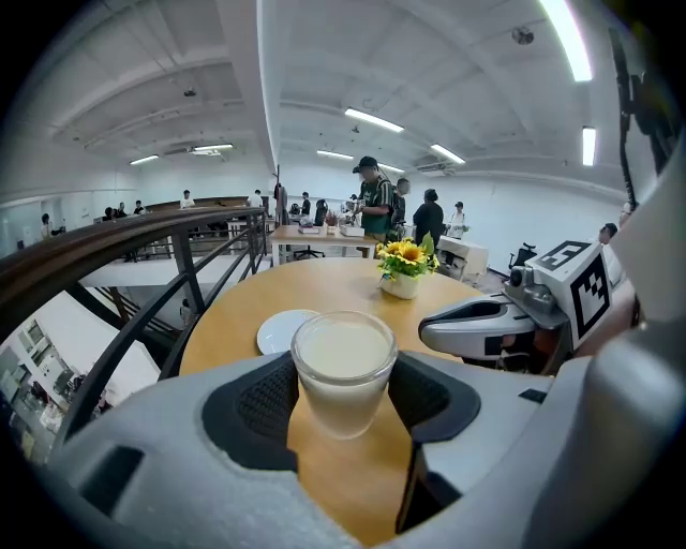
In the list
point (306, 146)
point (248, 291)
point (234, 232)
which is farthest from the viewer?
point (306, 146)

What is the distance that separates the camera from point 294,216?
5.192 m

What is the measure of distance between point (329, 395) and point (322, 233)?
1654 millimetres

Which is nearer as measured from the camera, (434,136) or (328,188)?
(434,136)

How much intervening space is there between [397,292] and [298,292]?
0.304m

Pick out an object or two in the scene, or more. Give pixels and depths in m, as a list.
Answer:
- round wooden counter [323, 281]: 0.557 m

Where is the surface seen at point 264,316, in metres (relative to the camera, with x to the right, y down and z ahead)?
(-0.185, 0.103, 0.344)

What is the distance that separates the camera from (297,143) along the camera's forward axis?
4454mm

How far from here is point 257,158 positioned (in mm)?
4633

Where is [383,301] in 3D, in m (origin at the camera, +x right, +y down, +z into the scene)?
(0.115, 0.087, 0.466)

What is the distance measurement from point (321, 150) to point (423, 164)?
3.751 meters

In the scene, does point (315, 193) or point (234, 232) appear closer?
point (234, 232)

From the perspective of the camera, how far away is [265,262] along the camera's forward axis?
104.88 inches

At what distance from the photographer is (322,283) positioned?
21.32 inches

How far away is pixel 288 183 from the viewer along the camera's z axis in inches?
206.38

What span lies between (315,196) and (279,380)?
6.348m

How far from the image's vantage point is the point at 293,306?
0.399 metres

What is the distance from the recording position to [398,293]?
1.623ft
